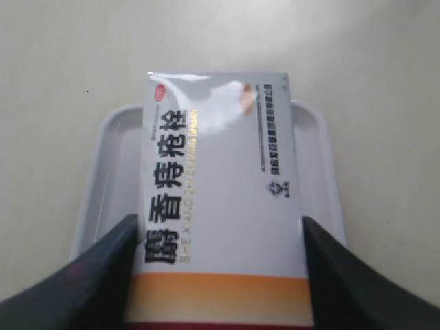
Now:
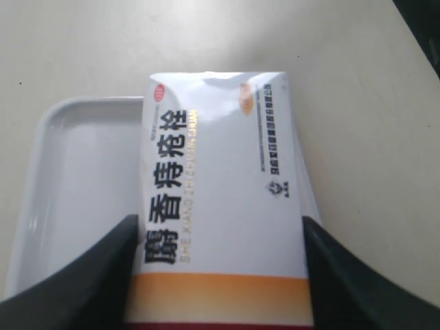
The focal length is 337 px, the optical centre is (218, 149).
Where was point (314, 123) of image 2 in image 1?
[351, 130]
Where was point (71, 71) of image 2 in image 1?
[128, 80]
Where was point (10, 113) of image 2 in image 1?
[78, 118]
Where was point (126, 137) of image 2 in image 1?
hidden
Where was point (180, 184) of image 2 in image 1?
moved
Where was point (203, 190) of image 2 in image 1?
moved
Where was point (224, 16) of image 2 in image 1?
[270, 18]
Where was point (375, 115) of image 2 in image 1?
[421, 122]
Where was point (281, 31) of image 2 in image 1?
[327, 32]
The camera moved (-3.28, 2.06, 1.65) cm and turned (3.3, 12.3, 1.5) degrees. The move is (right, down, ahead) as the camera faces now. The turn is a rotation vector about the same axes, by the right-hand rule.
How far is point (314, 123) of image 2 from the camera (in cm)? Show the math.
Same point in image 1: (351, 130)
Lens distortion: small
Corrected for the turn = (351, 130) rotated by (-3.3, -12.3, -1.5) degrees = (272, 148)
Shift in x = 272 - 314 = -42 px
Pixels from centre = 272 - 218 = 54 px
Depth = (focal length * move right - pixels from centre * move ahead) / shift = (337 * (-3.28) - 54 * 1.65) / (-42) = (-1105.36 - 89.1) / (-42) = -1194.46 / (-42) = 28.4 cm
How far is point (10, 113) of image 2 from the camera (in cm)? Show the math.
Same point in image 1: (78, 118)
Lens distortion: small
Corrected for the turn = (78, 118) rotated by (-3.3, -12.3, -1.5) degrees = (-17, 140)
Shift in x = -17 - 10 = -27 px
Pixels from centre = -17 - 218 = -235 px
Depth = (focal length * move right - pixels from centre * move ahead) / shift = (337 * (-3.28) - (-235) * 1.65) / (-27) = (-1105.36 - (-387.75)) / (-27) = -717.61 / (-27) = 26.6 cm
